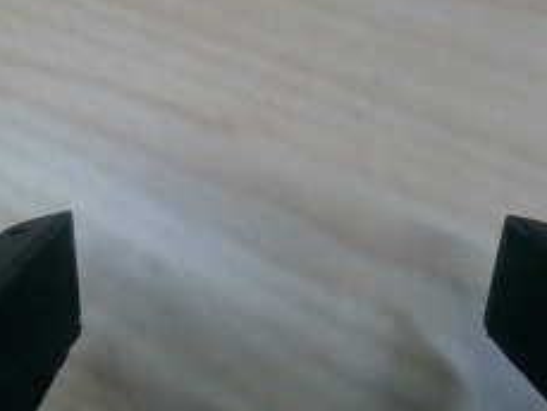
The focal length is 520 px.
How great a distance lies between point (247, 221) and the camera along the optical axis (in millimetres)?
124

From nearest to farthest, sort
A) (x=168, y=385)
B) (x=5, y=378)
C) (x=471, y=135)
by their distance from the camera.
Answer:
(x=5, y=378), (x=168, y=385), (x=471, y=135)

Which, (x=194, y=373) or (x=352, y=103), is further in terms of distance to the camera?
(x=352, y=103)

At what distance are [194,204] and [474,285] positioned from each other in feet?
0.221

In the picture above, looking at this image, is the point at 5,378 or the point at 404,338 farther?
the point at 404,338

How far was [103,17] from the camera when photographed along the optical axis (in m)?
0.155

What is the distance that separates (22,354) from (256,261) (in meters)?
0.058

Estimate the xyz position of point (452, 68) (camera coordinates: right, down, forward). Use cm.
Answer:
(5.2, -4.0, 15.7)

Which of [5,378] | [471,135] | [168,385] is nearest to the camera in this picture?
[5,378]

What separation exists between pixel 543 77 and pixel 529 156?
31 millimetres

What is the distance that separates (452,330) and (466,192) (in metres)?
0.037

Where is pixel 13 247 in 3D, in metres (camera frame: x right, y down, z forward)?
(-0.039, 0.006, 0.075)

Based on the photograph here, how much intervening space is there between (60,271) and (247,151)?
6.3cm

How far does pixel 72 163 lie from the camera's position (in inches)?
5.01

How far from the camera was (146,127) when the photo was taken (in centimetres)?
13.5

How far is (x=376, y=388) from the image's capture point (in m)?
0.107

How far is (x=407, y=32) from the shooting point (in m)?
0.163

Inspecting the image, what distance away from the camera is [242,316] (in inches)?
4.40

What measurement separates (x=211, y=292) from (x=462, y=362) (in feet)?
0.181

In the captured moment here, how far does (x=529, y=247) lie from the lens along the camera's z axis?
8.8 cm

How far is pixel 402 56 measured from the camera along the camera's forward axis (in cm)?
15.7

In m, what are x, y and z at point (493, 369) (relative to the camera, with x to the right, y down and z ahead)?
(0.046, 0.034, 0.112)

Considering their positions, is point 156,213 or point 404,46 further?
point 404,46
